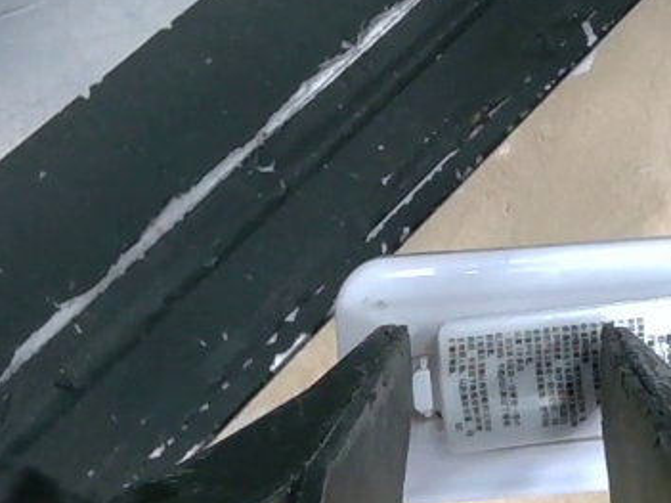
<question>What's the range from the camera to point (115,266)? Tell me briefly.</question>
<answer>11in, roughly.</answer>
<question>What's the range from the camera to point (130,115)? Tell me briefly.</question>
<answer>12in, roughly.</answer>
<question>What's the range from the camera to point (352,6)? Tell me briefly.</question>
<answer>12in, roughly.</answer>
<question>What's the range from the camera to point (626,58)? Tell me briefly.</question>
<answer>12in, roughly.</answer>
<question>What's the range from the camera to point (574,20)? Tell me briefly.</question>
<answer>12in, roughly.</answer>
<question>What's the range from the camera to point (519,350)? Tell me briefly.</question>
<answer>6in, roughly.</answer>
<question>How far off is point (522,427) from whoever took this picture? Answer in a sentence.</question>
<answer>Its depth is about 6in.</answer>
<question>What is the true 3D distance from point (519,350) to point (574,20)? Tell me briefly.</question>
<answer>Best guess: 8in.</answer>
